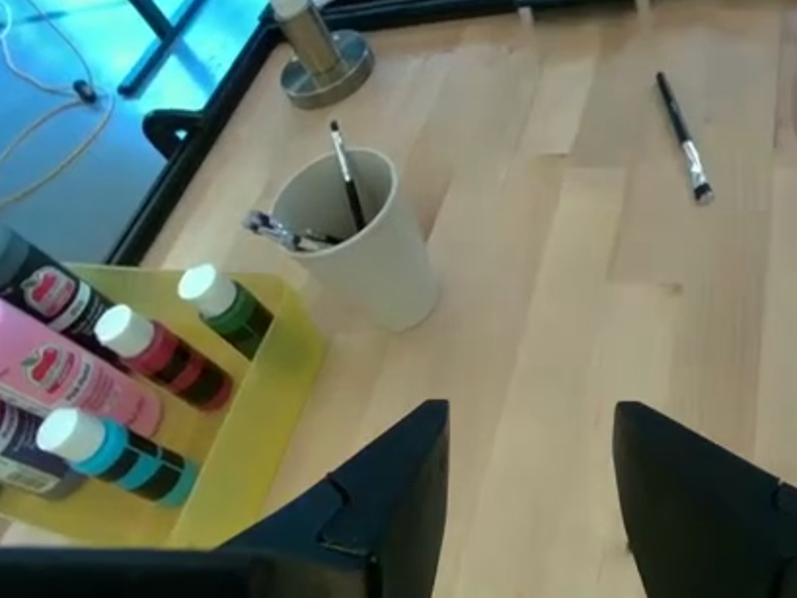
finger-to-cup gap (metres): 0.27
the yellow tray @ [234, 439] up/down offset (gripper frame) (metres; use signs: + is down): 0.14
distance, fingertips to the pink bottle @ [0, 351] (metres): 0.37
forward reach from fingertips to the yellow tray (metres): 0.22
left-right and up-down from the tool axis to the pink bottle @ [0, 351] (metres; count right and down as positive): -0.28, 0.08
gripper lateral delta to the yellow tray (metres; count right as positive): -0.15
